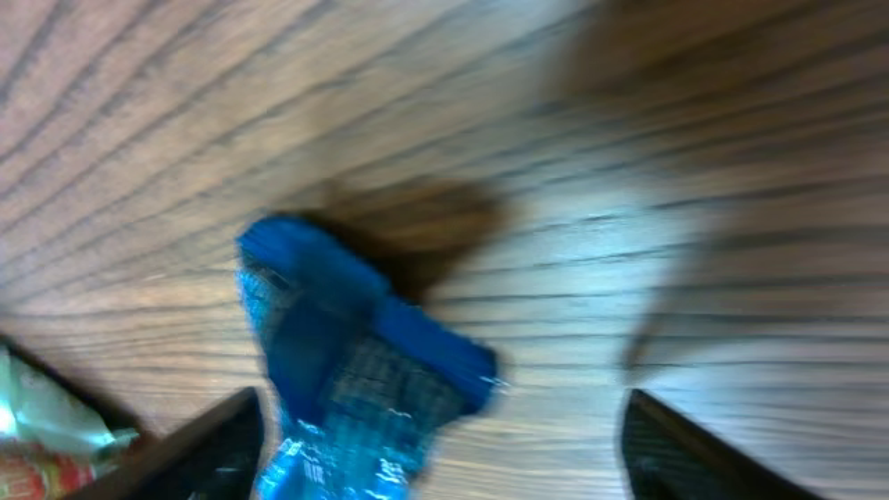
(1) Estimate the distance from the fingertips to the blue packet seen at <378, 375>. (Unit: mm) A rough figure will do. Write numbers in words.
Solution: Twenty millimetres
